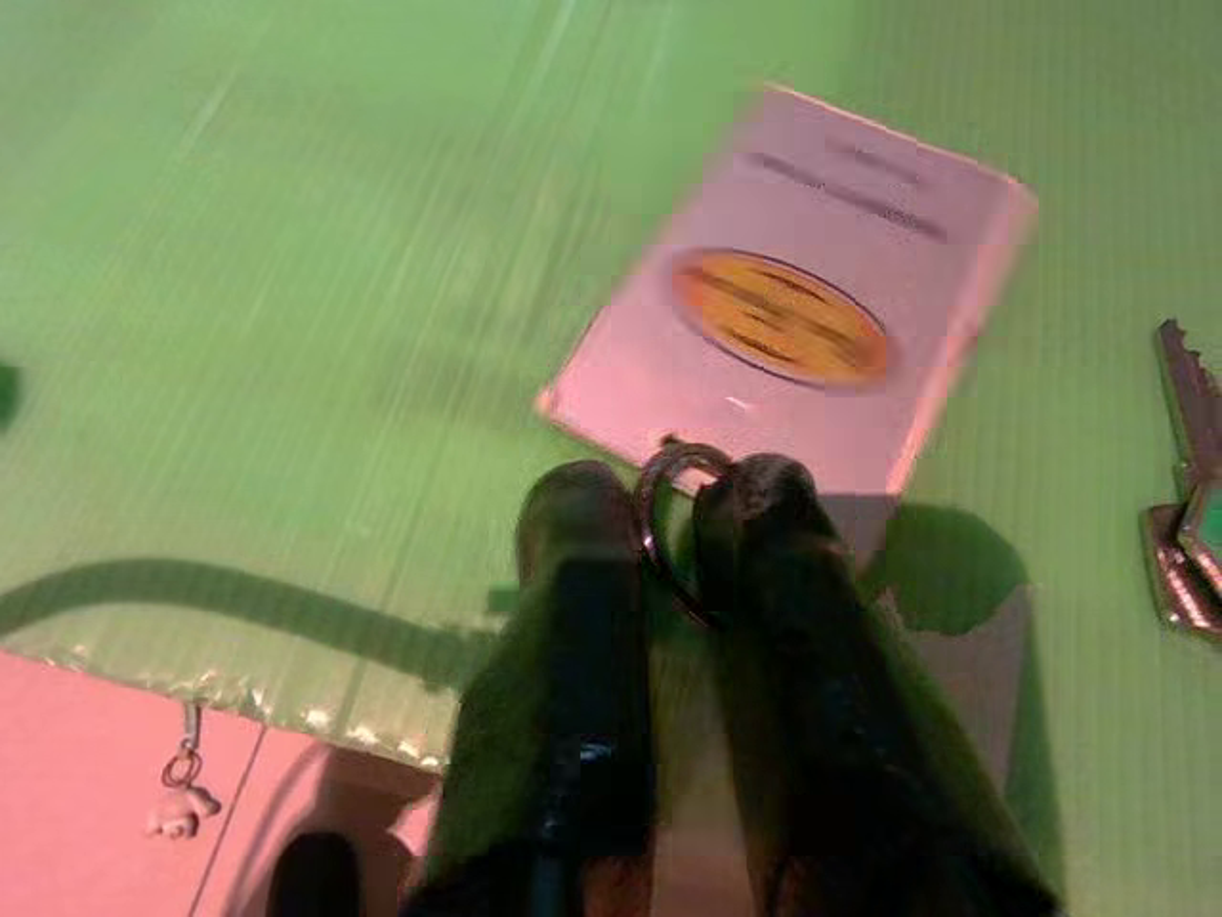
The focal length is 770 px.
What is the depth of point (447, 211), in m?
0.14
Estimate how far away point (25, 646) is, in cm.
10.4
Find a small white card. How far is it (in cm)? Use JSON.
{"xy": [814, 325], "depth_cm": 13.0}
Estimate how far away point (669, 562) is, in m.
0.09
